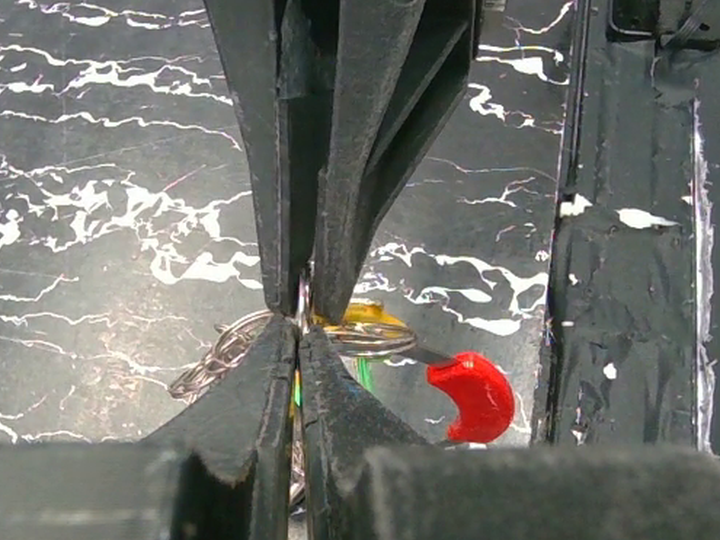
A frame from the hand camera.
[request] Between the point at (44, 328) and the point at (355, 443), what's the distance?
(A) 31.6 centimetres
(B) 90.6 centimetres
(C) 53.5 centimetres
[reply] A
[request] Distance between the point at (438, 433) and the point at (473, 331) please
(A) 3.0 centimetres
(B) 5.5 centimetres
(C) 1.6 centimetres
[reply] B
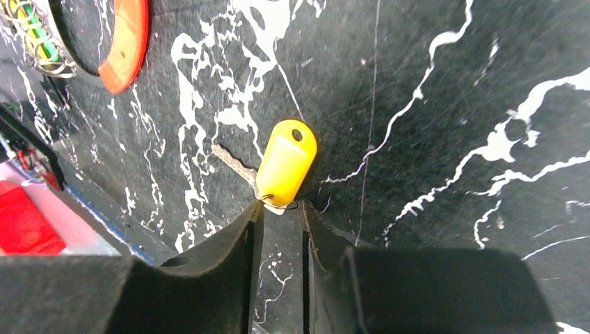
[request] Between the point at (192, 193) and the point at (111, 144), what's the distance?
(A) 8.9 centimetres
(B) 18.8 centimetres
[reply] A
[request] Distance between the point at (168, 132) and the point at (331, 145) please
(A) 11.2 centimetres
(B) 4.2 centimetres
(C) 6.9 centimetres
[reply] A
